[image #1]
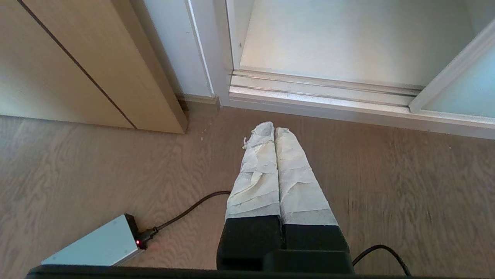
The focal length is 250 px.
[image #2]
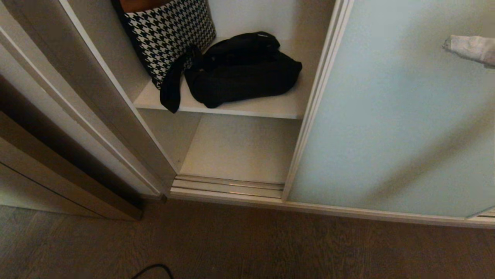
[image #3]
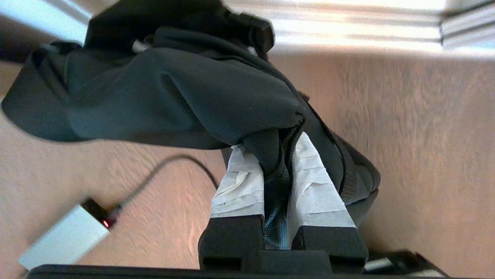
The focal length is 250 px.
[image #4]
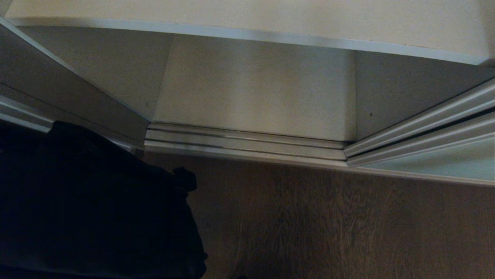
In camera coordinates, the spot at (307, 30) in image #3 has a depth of 24.8 inches.
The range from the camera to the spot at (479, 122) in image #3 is 32.4 inches.
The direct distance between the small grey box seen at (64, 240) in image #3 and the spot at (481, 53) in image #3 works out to 49.4 inches.
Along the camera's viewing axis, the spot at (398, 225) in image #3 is 33.1 inches out.
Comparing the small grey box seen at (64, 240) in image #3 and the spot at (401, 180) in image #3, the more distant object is the spot at (401, 180) in image #3.
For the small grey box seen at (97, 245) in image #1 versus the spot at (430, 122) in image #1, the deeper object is the spot at (430, 122) in image #1.
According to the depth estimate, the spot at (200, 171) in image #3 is 27.9 inches from the camera.
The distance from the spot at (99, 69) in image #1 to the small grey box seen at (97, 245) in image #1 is 16.6 inches.
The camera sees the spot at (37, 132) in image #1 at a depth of 31.5 inches.
